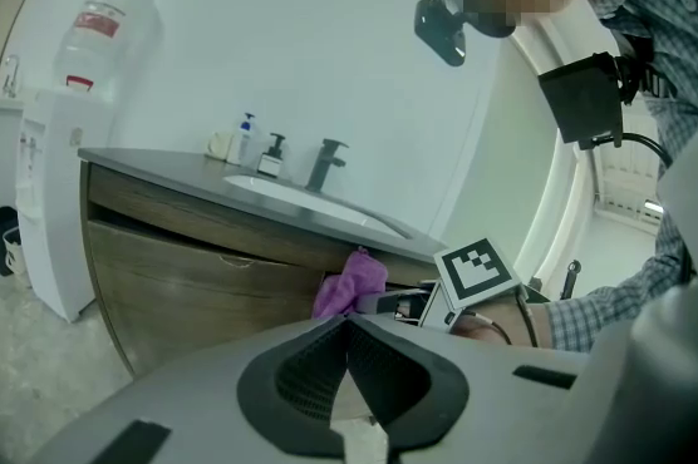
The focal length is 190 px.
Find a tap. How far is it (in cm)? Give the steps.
Position in the image: (327, 163)
Opposite edges: (318, 192), (338, 141)
Size in pixels = √((338 - 318)² + (192 - 141)²) = 55 px
Physical size ≈ 18.6 cm
Depth = focal length × physical size / size in pixels = 190 × 18.6 / 55 = 64.3 cm
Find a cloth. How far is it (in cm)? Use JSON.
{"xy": [350, 284], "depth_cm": 23.6}
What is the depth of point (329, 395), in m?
0.078
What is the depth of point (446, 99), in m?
0.732
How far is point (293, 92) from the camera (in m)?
0.584
